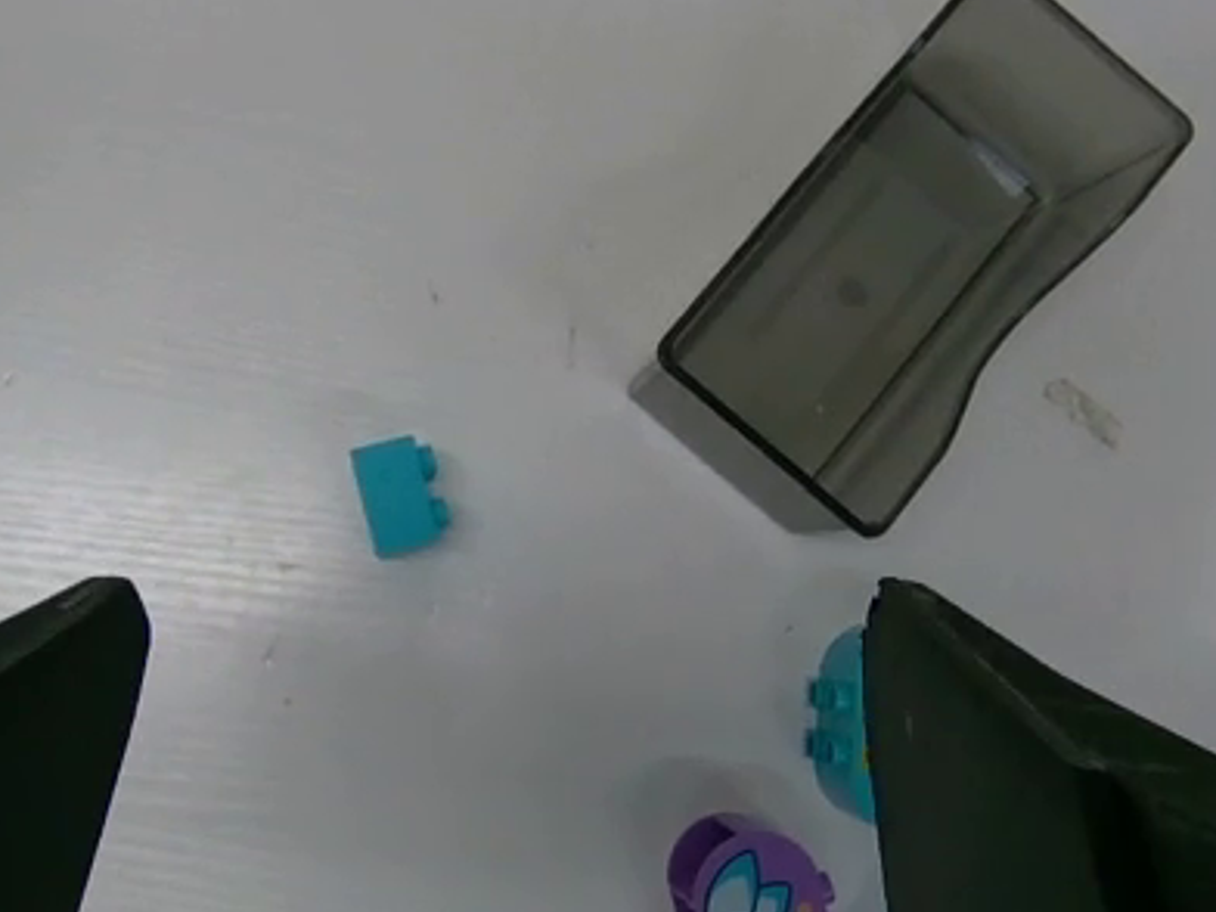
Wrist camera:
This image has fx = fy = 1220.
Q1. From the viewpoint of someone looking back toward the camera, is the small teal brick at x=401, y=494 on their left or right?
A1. right

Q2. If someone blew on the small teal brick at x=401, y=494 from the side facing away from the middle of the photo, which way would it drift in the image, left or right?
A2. right

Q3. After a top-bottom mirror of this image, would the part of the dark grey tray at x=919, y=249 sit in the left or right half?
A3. right

